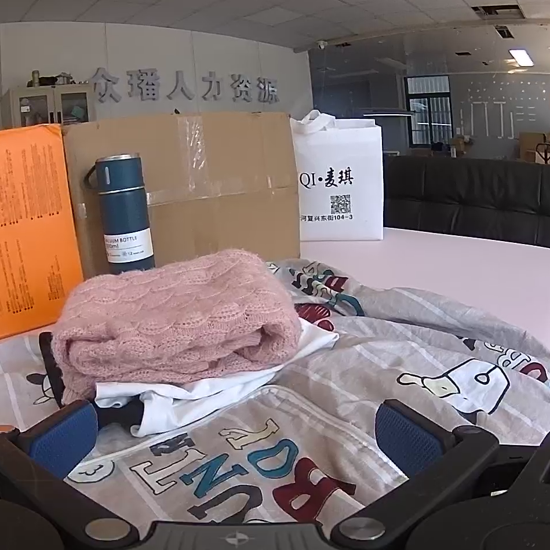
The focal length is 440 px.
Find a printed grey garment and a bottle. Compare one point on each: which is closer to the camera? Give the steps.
Printed grey garment: at (394, 377), depth: about 30.5 cm
Bottle: at (123, 215), depth: about 56.1 cm
Depths: 30.5 < 56.1
Closer: printed grey garment
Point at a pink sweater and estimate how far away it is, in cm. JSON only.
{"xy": [178, 313], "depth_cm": 33.2}
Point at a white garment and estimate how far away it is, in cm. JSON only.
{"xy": [213, 395], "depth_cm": 34.4}
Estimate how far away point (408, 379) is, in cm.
29.9
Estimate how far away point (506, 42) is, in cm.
415.9
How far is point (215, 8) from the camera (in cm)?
389.5
